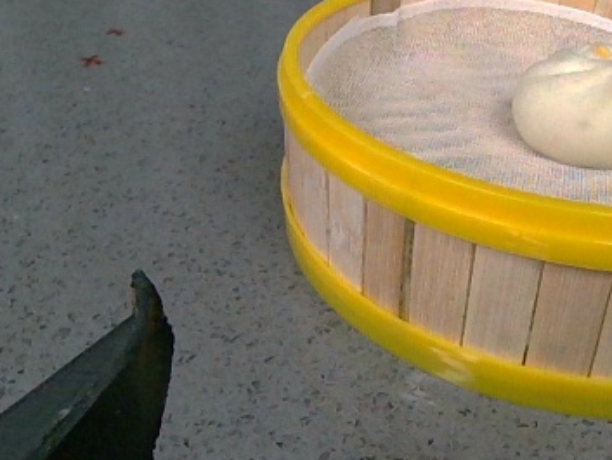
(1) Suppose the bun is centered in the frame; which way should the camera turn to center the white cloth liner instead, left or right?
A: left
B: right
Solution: A
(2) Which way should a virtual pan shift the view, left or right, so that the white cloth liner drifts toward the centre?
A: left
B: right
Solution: B
